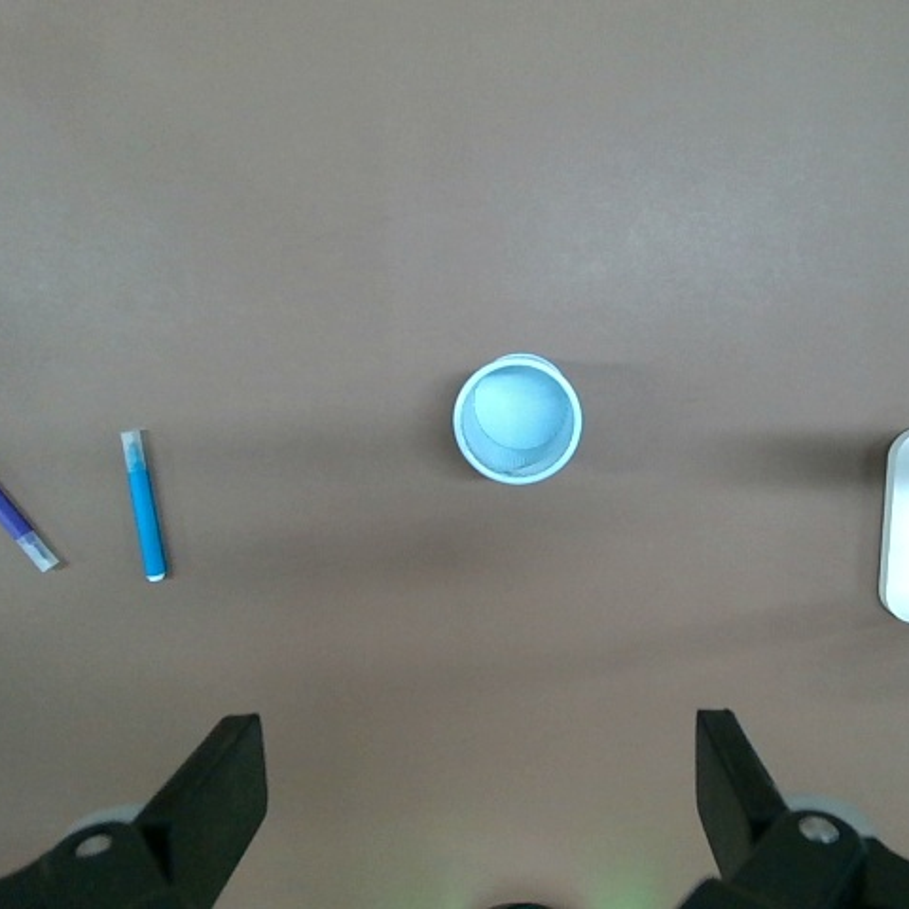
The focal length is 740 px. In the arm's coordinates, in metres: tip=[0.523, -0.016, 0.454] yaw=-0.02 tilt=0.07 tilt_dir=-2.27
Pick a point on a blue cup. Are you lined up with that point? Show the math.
Blue cup: at (517, 415)
Going straight down, the gripper lands at: (534, 438)
Offset right in the picture ≈ -0.013 m
Offset up in the picture ≈ 0.020 m
Picture right, in the arm's axes = (cos(yaw), sin(yaw)) = (cos(-0.02), sin(-0.02)) = (1.000, -0.020)
Picture up, in the arm's axes = (-sin(yaw), cos(yaw)) = (0.020, 1.000)
Move = offset right × picture right + offset up × picture up = -0.013 × (1.000, -0.020) + 0.020 × (0.020, 1.000) = (-0.013, 0.020) m
Target = tip + move = (0.523, -0.016) + (-0.013, 0.020) = (0.510, 0.004) m
Length of the move = √((-0.013)² + 0.020²) = 0.024 m
Lined up (within 0.02 m)? 0.024 ≥ 0.02, so no
